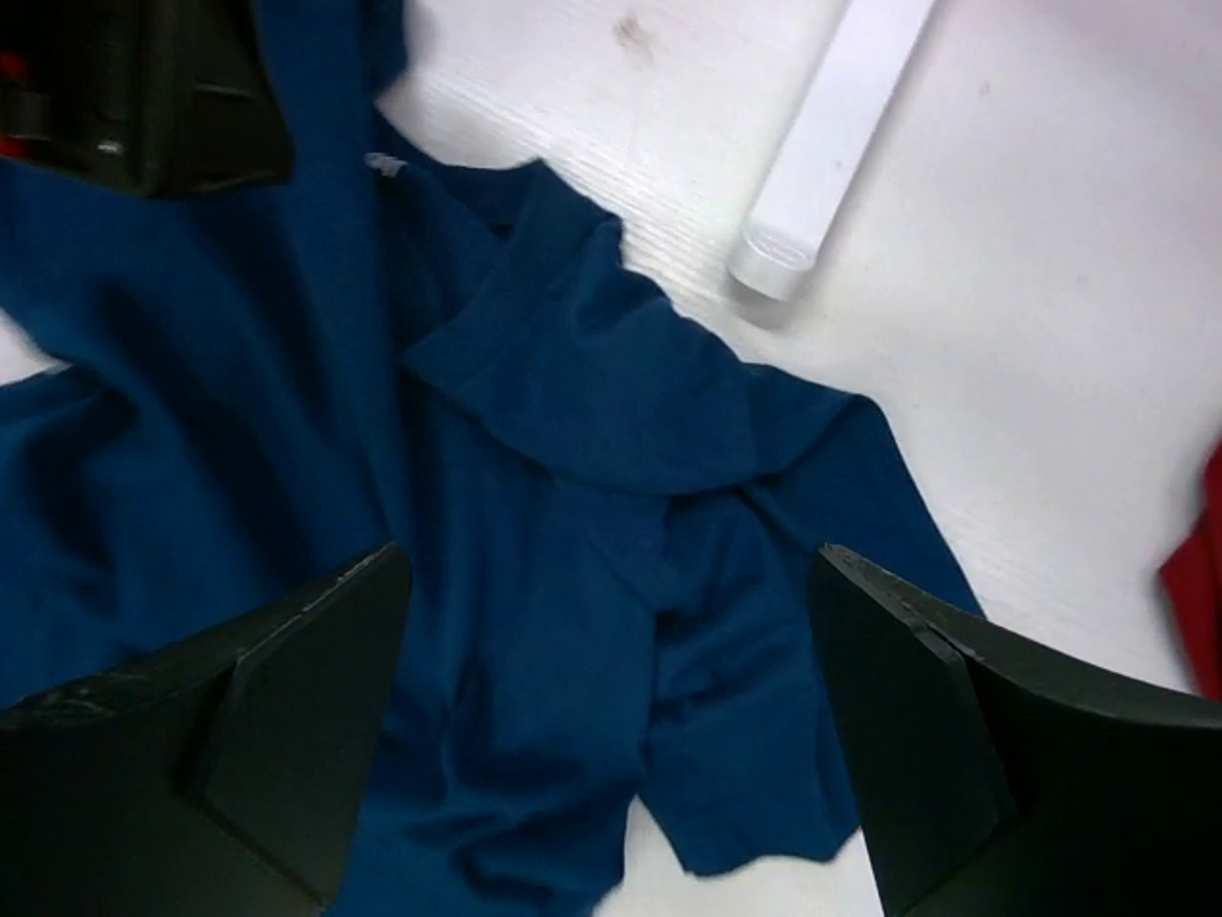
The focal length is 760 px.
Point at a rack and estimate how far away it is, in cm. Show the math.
Location: (821, 153)
Endpoints: (793, 122), (864, 155)
Apparent size = √((864 - 793)² + (155 - 122)²) = 78 px
Actual size ≈ 2.9 cm
Depth = focal length · actual size / apparent size = 760 · 2.9 / 78 = 28.3 cm
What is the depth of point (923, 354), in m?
0.292
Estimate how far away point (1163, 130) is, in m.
0.293
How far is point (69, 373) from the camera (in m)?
0.278
